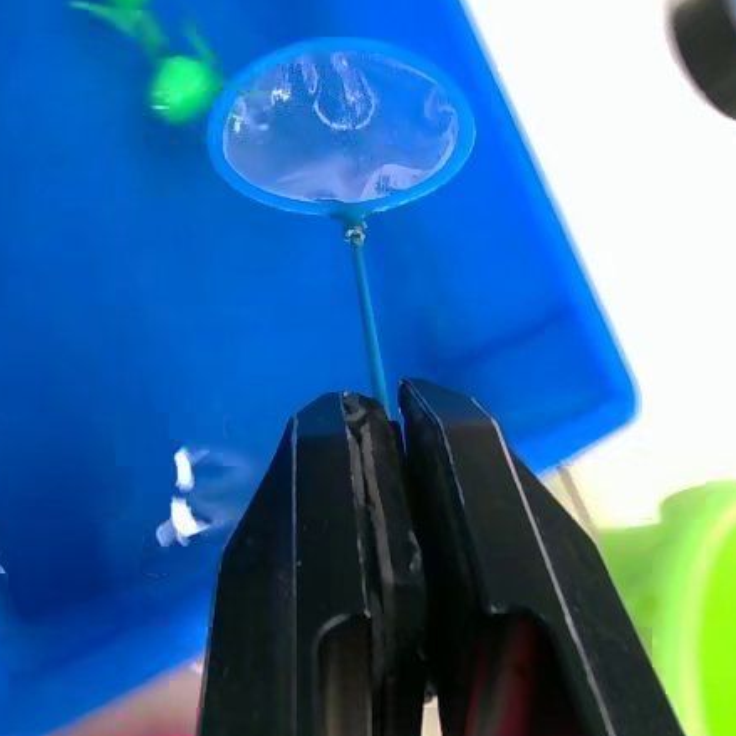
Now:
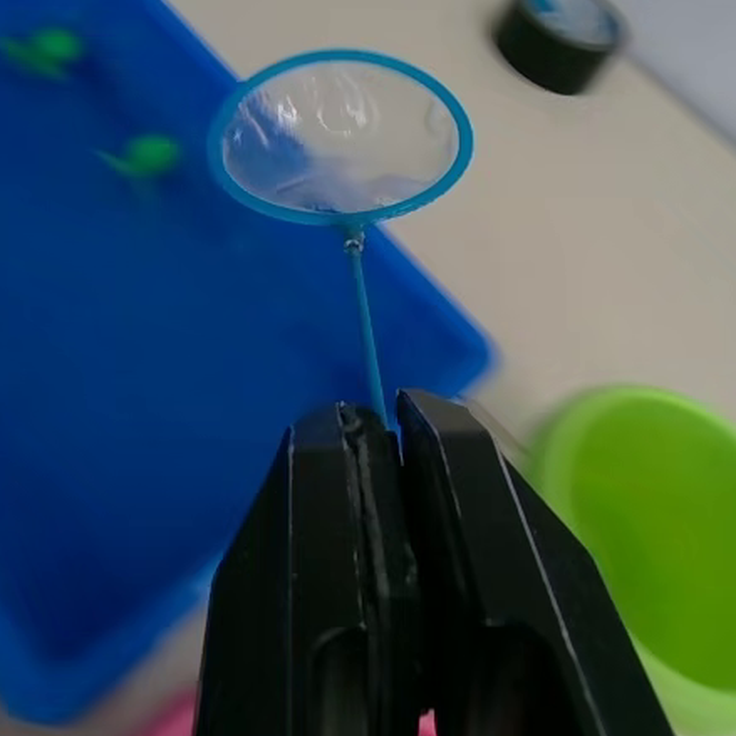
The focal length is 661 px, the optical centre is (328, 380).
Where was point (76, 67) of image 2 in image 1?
out of view
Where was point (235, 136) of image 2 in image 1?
moved
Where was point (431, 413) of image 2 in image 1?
on the gripper
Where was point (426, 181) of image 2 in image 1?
moved
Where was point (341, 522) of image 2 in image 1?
on the gripper
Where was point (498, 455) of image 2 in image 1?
on the gripper
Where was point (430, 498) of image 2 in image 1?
on the gripper
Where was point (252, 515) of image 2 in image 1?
on the gripper
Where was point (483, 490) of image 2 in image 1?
on the gripper
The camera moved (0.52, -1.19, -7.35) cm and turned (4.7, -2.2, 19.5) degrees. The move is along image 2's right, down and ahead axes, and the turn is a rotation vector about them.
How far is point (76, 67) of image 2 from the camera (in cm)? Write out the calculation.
Same point in image 1: out of view, so can't triangulate
Estimated depth ≈ 35.3 cm
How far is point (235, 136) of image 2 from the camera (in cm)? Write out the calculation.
Same point in image 1: it moved, so can't triangulate
Estimated depth ≈ 19.2 cm
